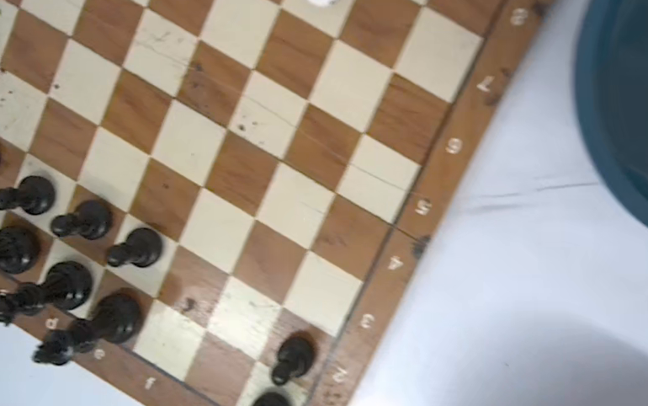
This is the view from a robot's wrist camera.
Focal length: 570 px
[request] Estimate the distance from the camera to the spot at pixel <289, 154>. Measure in inches. Number only.
[reply] 9
[request] Estimate the distance from the camera to the spot at pixel <277, 56>. Measure in inches. Number only.
[reply] 9
[request] Estimate the distance from the camera to the spot at pixel <296, 386>. Measure in inches. Number only.
[reply] 9
[request] Estimate the distance from the camera to the spot at pixel <583, 166>. Measure in inches. Number only.
[reply] 8
[request] Estimate the distance from the camera to the spot at pixel <384, 183>. Measure in inches. Number only.
[reply] 9
[request] Estimate the distance from the camera to the spot at pixel <183, 273>. Measure in inches. Number only.
[reply] 10
